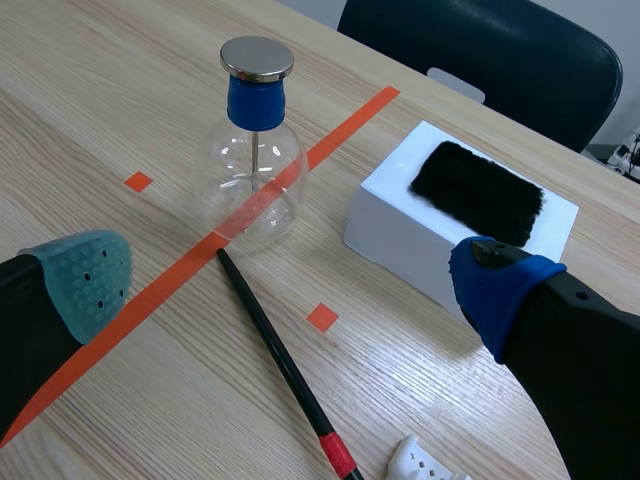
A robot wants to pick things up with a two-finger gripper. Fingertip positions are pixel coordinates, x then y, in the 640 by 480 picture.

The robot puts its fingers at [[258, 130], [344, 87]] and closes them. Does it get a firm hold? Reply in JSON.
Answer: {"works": false, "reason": "slips"}

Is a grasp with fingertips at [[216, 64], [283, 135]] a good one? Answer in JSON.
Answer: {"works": true}

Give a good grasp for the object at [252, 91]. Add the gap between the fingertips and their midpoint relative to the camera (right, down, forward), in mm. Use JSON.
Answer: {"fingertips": [[205, 105], [304, 111]], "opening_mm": 66, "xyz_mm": [-47, -87, 262]}

